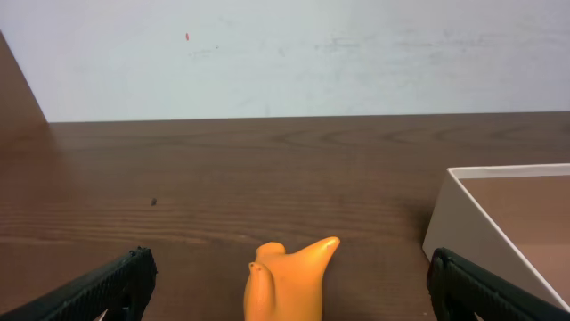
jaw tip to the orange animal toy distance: 11.8 centimeters
